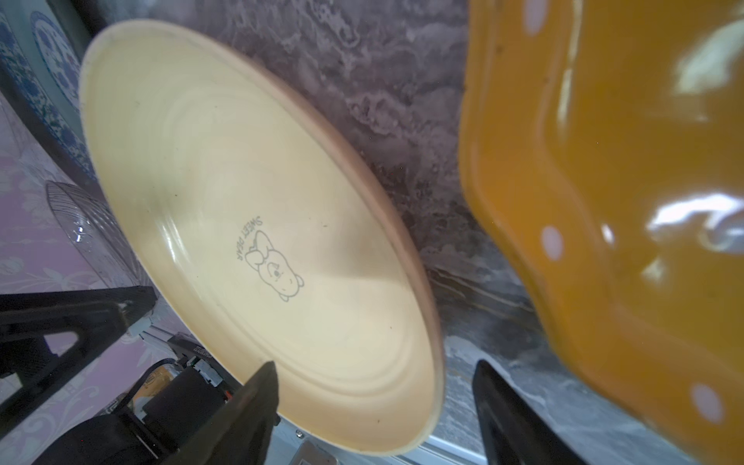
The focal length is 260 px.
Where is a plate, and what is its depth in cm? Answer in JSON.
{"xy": [264, 229], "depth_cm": 13.0}
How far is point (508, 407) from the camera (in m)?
0.072
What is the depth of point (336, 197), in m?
0.099
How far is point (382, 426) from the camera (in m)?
0.125
